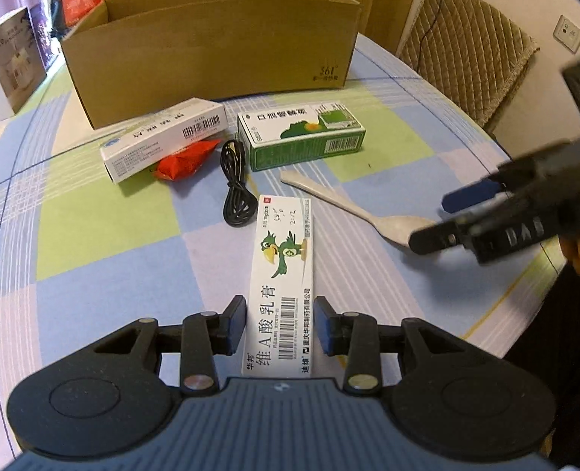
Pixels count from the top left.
As for the spot at pixel x=262, y=192 and the spot at pixel x=317, y=55, the farther away is the spot at pixel x=317, y=55.
Seen from the camera, of the spot at pixel x=428, y=169 and the spot at pixel x=159, y=269 the further one is the spot at pixel x=428, y=169.
The 3D distance between the spot at pixel x=439, y=357 and the spot at pixel x=317, y=55 comes to 34 centimeters.
The distance between the lens and the spot at pixel x=169, y=272 is 19 centimeters.
